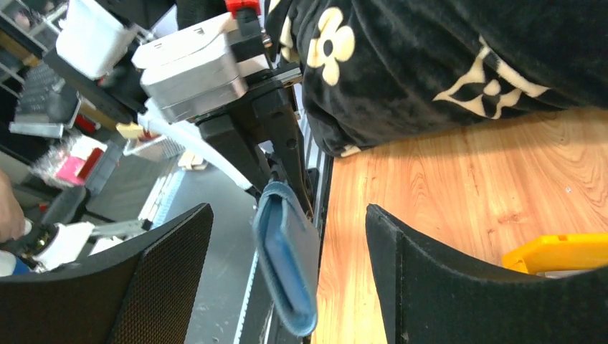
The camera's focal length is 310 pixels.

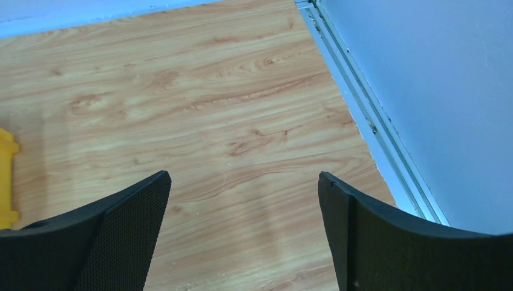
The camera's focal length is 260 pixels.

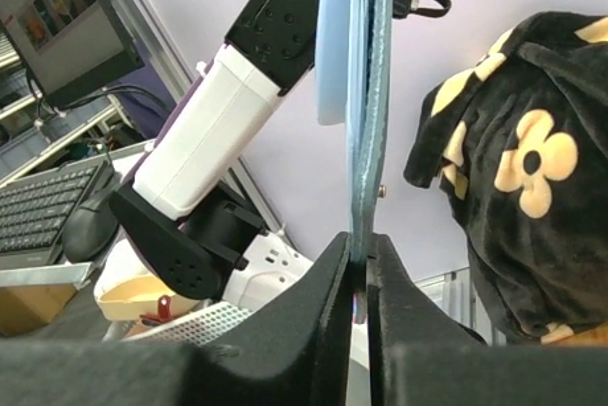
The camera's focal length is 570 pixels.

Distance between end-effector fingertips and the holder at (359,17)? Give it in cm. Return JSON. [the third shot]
{"estimate_cm": 5.9}
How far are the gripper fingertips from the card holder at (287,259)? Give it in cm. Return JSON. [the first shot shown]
{"estimate_cm": 4.0}
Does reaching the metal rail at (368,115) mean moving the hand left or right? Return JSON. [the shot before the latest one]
{"estimate": "right"}
